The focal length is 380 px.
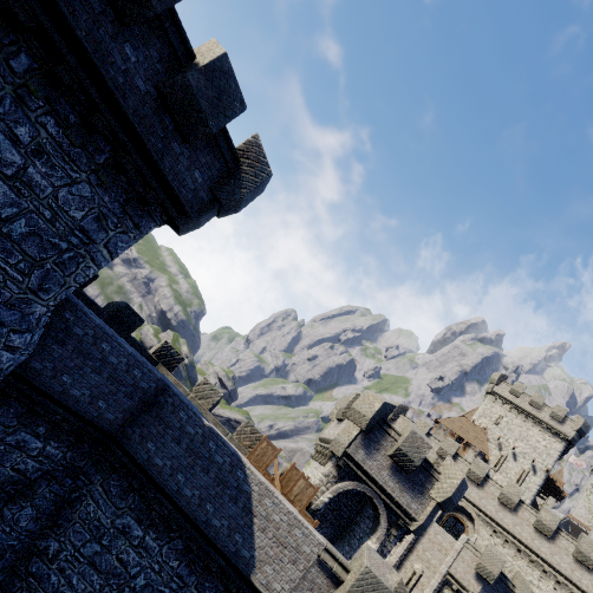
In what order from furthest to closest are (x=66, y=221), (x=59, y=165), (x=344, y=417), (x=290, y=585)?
(x=344, y=417) > (x=290, y=585) > (x=66, y=221) > (x=59, y=165)

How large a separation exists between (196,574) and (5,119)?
14467 millimetres

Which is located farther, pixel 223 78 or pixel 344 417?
pixel 344 417

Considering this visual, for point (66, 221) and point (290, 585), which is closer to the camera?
point (66, 221)

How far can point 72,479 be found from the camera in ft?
44.7

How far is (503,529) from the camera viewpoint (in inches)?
1183

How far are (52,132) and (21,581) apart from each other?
46.7 feet

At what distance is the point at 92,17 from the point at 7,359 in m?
7.73

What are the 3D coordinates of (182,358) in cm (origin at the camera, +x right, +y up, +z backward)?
(-568, -316, -1912)

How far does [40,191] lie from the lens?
8608mm

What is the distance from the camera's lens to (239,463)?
1393 cm

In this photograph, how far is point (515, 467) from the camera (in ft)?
141

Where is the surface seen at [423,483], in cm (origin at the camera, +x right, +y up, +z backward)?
(638, -938, -1825)

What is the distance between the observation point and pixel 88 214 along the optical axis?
9.45 m

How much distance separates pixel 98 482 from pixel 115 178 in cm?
1084

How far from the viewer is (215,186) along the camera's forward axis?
427 inches

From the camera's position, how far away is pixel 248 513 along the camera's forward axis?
1343 cm

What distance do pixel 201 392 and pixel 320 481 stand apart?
24.1 ft

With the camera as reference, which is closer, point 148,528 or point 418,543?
point 148,528

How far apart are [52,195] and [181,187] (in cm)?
289

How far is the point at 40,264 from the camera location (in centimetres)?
922

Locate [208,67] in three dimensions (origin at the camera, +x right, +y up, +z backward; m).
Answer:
(-1.97, 5.16, -8.89)

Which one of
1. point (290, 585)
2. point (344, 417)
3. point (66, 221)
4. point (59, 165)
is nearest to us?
point (59, 165)
